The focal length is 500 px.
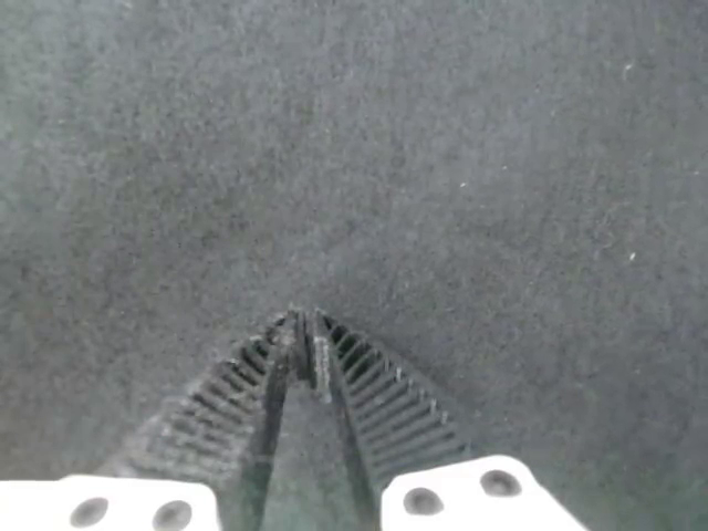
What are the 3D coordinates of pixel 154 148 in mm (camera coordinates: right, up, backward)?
(-49, 27, -127)

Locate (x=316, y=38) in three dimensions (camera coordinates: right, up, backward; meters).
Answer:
(-0.008, 0.054, -0.125)

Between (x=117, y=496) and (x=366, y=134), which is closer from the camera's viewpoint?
(x=117, y=496)

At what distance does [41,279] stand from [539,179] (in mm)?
130

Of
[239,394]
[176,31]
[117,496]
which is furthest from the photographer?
[176,31]

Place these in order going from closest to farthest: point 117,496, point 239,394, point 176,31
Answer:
point 117,496
point 239,394
point 176,31

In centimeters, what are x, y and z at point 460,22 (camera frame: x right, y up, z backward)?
(2.8, 5.8, -12.5)

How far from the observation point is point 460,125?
0.13 meters

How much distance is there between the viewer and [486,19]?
12.5 cm

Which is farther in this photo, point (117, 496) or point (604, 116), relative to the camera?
point (604, 116)

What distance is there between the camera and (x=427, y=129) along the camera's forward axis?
0.419ft

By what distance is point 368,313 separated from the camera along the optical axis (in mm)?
132

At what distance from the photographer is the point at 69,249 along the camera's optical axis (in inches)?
5.06

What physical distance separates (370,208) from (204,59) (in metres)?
0.06

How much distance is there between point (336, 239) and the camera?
0.427 feet

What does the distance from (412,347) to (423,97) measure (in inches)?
2.55

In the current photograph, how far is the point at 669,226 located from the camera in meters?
0.13

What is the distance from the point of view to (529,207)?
130mm

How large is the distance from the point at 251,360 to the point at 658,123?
117 millimetres

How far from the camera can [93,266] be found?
0.13 m

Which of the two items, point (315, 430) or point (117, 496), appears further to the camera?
point (315, 430)

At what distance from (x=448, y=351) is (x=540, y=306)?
2.7 cm

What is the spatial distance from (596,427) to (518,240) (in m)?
0.06
